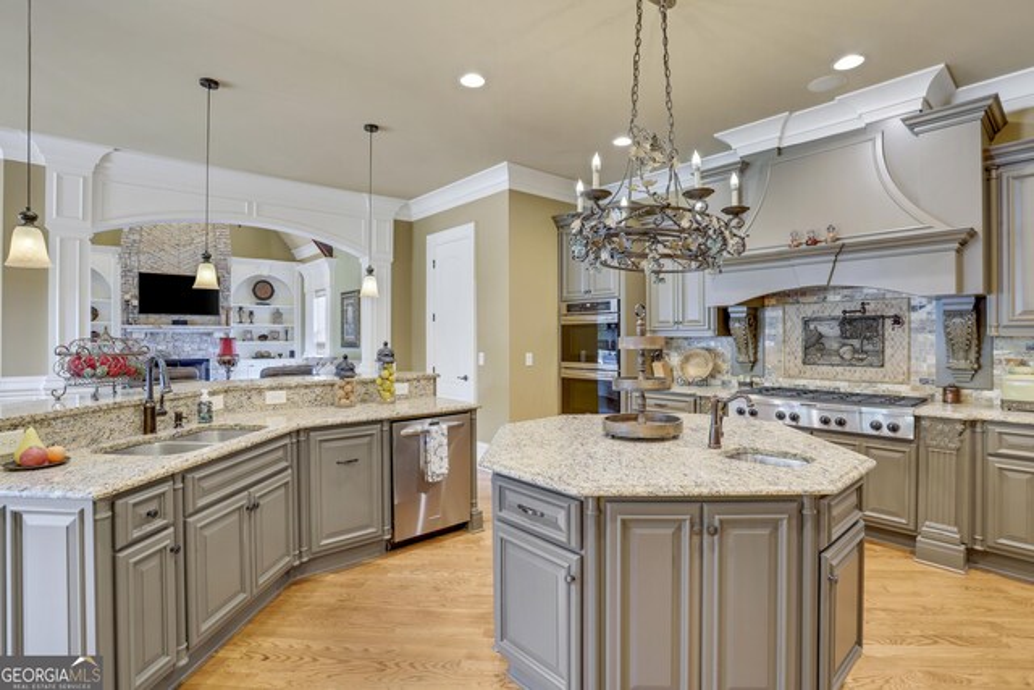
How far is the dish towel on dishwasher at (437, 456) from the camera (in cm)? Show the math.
Edges: (436, 422), (436, 482)
True size ~ 39.5 cm
Size in the image = 482 - 422 = 60 px
Focal length ~ 520 px
Depth = focal length * true size / size in the image = 520 * 39.5 / 60 = 342.3 cm
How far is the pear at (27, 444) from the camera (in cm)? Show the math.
Edges: (13, 459), (43, 443)
True size ~ 13.2 cm
Size in the image = sqrt((43 - 13)**2 + (459 - 443)**2) = 34 px
Depth = focal length * true size / size in the image = 520 * 13.2 / 34 = 201.9 cm
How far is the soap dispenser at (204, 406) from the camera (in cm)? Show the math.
Edges: (205, 388), (205, 424)
True size ~ 19.8 cm
Size in the image = 424 - 388 = 36 px
Depth = focal length * true size / size in the image = 520 * 19.8 / 36 = 286.0 cm
